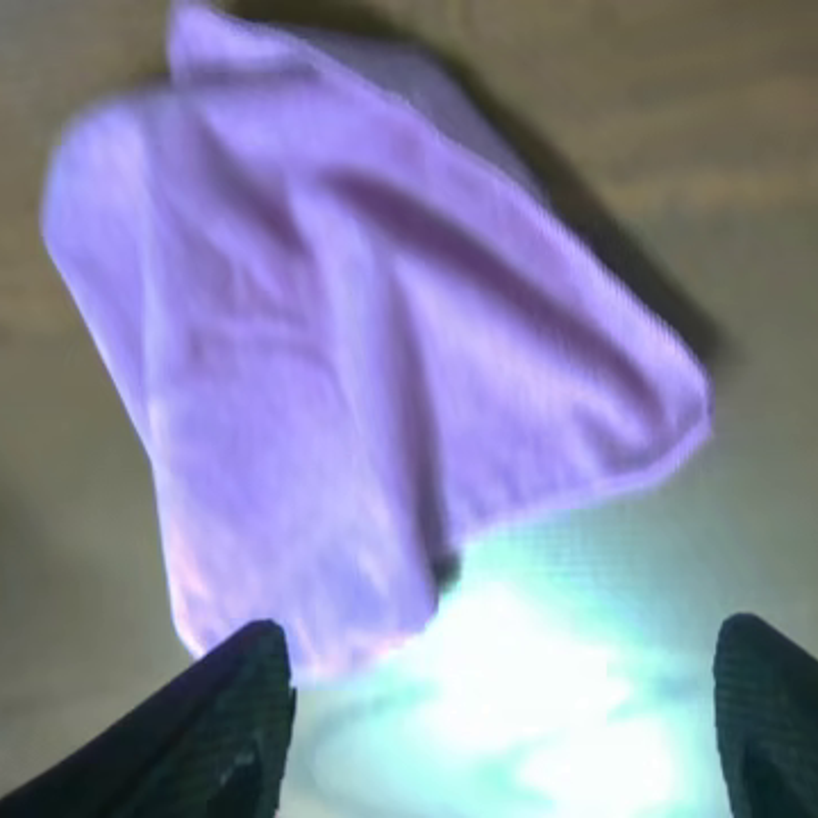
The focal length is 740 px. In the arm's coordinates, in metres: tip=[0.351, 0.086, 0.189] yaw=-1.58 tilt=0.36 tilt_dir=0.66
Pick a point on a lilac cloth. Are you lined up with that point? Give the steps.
Lilac cloth: pixel (403, 382)
Spot straight below the gripper: (610, 428)
Offset right in the picture ≈ -0.086 m
Offset up in the picture ≈ 0.013 m
Picture right, in the arm's axes = (cos(yaw), sin(yaw)) = (cos(-1.58), sin(-1.58)) = (-0.009, -1.000)
Picture up, in the arm's axes = (-sin(yaw), cos(yaw)) = (1.000, -0.009)
Move = offset right * picture right + offset up * picture up = -0.086 * (-0.009, -1.000) + 0.013 * (1.000, -0.009) = (0.014, 0.086) m
Goal = tip + move = (0.351, 0.086) + (0.014, 0.086) = (0.365, 0.172) m
Distance to move = sqrt(0.014^2 + 0.086^2) = 0.087 m
Lined up (within 0.02 m)? 0.087 >= 0.02, so no
